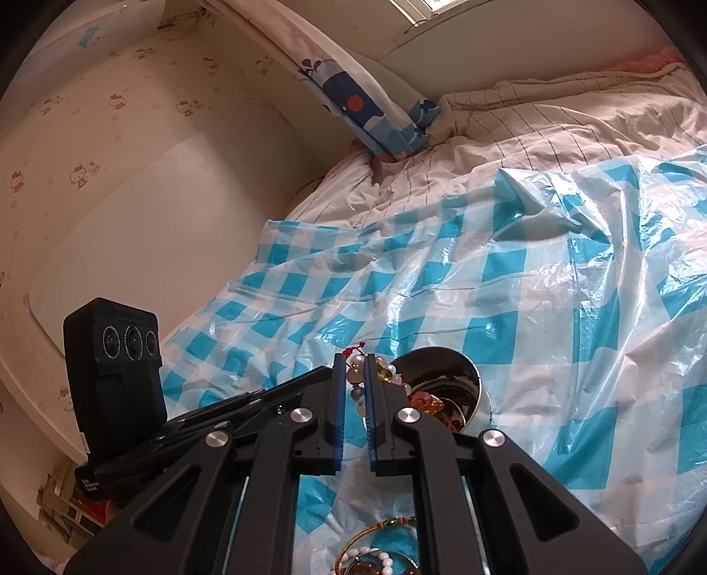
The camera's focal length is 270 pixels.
Looking at the spot at (440, 268) and the spot at (302, 251), the camera sits closer to the spot at (440, 268).
Between the spot at (239, 109) and the spot at (492, 95), the one lying at greater depth is the spot at (239, 109).
Comparing the spot at (335, 186) and the spot at (272, 343), the smaller distance from the camera belongs to the spot at (272, 343).
Measured from the camera, the spot at (300, 457) is 7 centimeters away.
The spot at (300, 457) lies at a distance from the spot at (272, 343) of about 45 centimeters.
